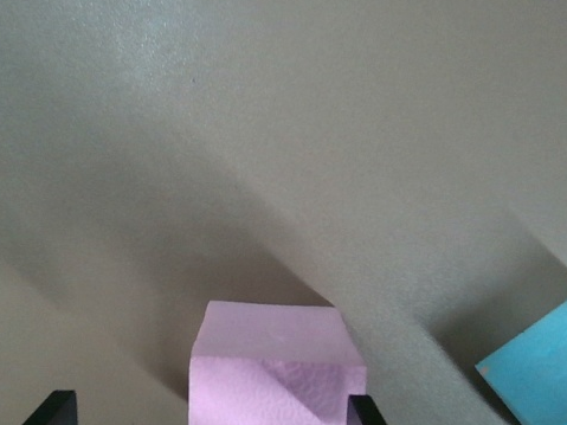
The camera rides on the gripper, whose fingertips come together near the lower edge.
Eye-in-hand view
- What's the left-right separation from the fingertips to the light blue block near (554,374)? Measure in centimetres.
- Relative to the jaws, the side-to-side position of the light blue block near (554,374) is 13.3 cm right.
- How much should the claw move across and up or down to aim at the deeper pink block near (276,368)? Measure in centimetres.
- To center the deeper pink block near (276,368) on the tool axis, the gripper moves 2.2 cm right and 2.2 cm up.
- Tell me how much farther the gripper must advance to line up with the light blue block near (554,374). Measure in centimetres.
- For the fingertips to be even with the light blue block near (554,374), the arm must advance 1.5 cm.
